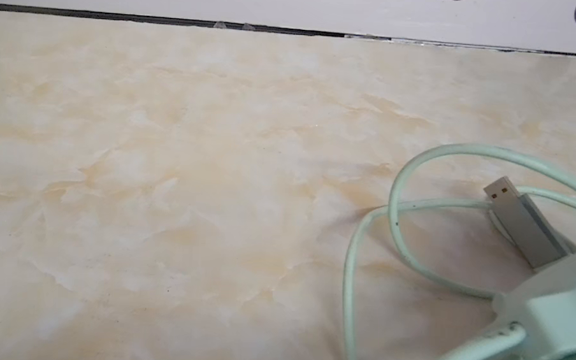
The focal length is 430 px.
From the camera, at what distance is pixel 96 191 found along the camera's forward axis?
0.764ft

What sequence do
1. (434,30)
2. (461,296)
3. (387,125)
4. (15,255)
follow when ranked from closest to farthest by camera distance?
(15,255), (461,296), (387,125), (434,30)

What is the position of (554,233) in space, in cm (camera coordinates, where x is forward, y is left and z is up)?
(25.7, -12.5, -2.6)

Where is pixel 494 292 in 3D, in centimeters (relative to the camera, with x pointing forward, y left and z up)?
(24.7, -9.6, -5.3)

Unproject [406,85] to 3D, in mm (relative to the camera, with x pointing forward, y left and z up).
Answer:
(373, -84, 67)

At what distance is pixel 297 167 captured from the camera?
11.13 inches

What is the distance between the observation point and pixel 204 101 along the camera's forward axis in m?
0.31

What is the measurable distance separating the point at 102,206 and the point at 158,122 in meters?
0.08

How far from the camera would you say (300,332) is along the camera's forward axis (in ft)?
0.67

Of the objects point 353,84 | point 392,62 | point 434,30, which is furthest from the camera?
point 434,30

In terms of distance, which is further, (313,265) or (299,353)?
(313,265)

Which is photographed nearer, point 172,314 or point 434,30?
point 172,314

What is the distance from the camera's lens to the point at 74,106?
11.09 inches

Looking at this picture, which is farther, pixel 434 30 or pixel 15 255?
pixel 434 30

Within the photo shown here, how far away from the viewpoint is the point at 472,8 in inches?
18.07

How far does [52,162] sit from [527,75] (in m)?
0.37

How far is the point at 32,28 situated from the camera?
1.122 ft

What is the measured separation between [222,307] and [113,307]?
5.3 centimetres

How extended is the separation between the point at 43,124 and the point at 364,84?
24.3 centimetres

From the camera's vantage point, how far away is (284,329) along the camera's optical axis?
20.3 centimetres

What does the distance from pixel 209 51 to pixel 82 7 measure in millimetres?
157

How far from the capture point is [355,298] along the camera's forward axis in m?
0.23

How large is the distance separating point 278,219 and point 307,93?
0.409 ft
